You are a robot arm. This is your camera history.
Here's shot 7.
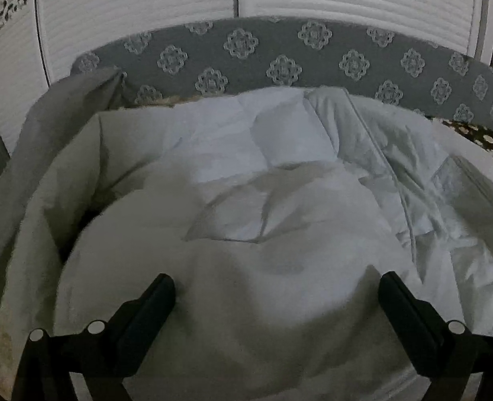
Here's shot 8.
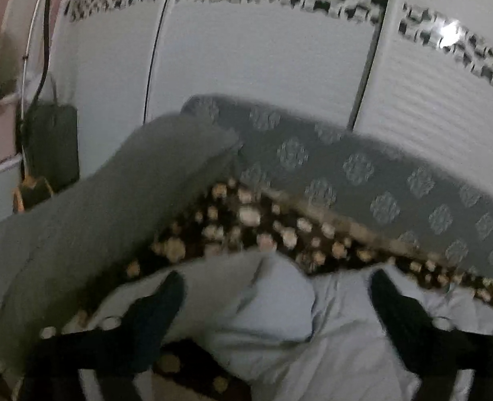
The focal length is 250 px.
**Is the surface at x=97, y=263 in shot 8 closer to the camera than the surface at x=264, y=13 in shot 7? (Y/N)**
Y

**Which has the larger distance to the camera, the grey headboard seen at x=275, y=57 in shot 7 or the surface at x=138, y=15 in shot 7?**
surface at x=138, y=15 in shot 7

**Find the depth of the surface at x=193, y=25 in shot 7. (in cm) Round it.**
53

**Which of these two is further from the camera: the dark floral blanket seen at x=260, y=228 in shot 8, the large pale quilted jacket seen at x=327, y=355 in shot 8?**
dark floral blanket

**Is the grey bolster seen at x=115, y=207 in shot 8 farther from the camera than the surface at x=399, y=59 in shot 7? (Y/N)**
N

